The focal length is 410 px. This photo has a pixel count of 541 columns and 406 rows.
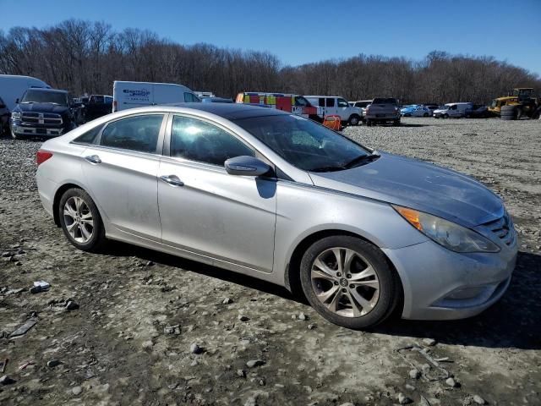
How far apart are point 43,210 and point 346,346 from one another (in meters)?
4.91

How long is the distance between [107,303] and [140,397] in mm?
1248

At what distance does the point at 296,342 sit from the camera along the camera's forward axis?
111 inches

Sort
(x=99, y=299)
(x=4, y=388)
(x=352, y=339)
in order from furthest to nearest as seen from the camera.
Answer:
(x=99, y=299) > (x=352, y=339) > (x=4, y=388)

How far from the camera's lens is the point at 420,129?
25.8m

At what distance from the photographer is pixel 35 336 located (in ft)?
9.48

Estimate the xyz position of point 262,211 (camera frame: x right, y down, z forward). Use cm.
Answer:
(-6, 7, 312)

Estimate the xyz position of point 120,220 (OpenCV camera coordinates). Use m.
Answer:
(-1.43, 0.17, 3.94)

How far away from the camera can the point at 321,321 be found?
10.1ft

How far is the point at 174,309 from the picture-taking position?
327 centimetres

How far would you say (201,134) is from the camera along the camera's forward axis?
359 cm

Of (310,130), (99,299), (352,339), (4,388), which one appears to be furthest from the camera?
(310,130)

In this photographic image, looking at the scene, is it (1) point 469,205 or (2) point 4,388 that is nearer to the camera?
(2) point 4,388

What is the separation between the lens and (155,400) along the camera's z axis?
2.28 m

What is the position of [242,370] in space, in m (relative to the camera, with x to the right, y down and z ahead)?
(-0.17, 1.02, 2.52)

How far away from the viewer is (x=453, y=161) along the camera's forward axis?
1095 cm

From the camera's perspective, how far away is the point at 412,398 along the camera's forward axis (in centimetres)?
228

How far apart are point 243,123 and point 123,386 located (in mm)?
2191

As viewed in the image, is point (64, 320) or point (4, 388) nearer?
point (4, 388)

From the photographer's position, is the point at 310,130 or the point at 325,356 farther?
the point at 310,130

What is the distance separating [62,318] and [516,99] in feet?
173

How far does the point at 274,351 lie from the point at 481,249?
152cm

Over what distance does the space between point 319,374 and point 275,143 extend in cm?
181
